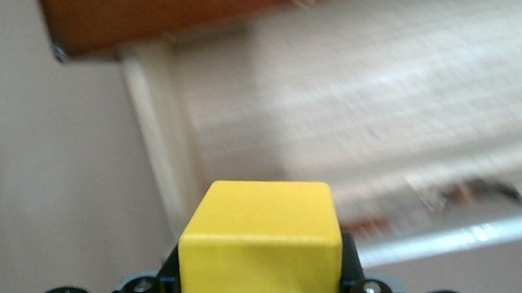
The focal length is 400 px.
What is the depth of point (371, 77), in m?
0.25
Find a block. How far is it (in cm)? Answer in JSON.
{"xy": [261, 243], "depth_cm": 11.8}
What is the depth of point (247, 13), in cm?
16.5
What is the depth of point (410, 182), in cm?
21.4
